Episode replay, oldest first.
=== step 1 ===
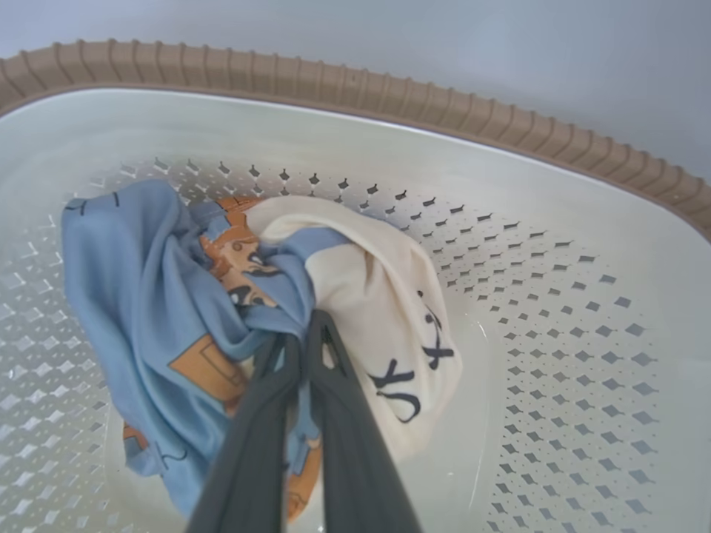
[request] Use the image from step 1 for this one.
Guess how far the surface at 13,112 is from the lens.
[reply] Roughly 0.090 meters.
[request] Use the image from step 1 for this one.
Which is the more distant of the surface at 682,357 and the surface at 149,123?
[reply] The surface at 682,357 is deeper.
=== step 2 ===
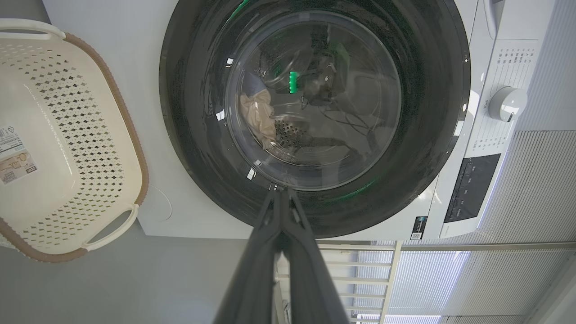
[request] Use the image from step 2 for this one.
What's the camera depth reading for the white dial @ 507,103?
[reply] It's roughly 0.317 meters from the lens.
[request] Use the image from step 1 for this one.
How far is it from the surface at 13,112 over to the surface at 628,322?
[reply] ~0.237 meters
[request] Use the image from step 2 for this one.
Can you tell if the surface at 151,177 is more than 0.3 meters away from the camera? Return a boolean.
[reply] True
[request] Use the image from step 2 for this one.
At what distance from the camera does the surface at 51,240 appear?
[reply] Its depth is about 0.304 meters.
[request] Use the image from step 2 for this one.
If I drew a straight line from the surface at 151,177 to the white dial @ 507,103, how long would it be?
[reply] About 0.663 meters apart.
